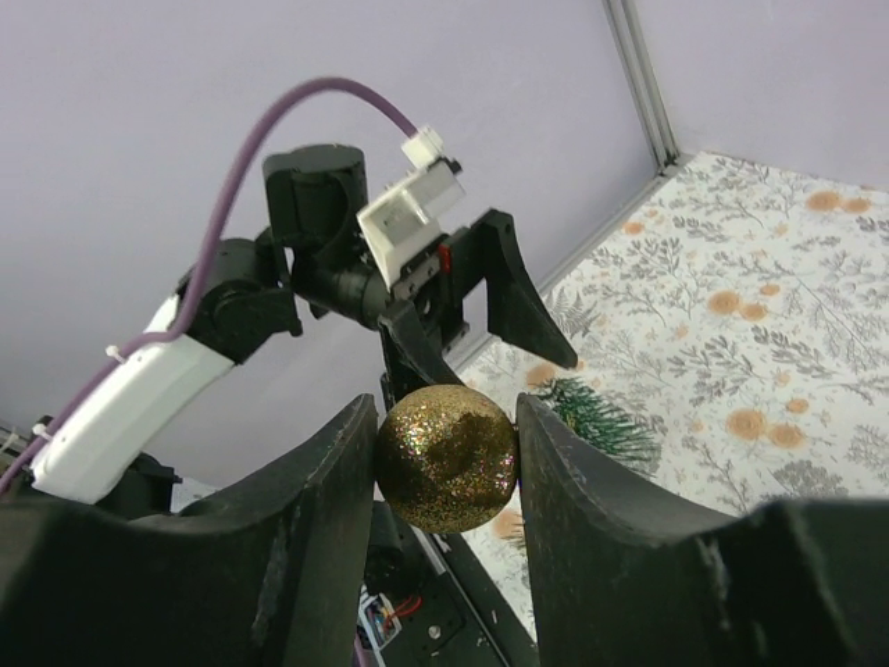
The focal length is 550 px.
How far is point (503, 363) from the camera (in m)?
0.851
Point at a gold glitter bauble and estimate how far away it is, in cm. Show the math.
Pixel: (446, 450)
Endpoints: (445, 385), (445, 532)
Apparent span = 532 - 385 = 147 px
Actual span: about 3.5 cm
Depth = focal length * actual span / apparent span = 550 * 3.5 / 147 = 13.1 cm
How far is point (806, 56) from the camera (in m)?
0.644
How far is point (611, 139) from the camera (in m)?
0.920
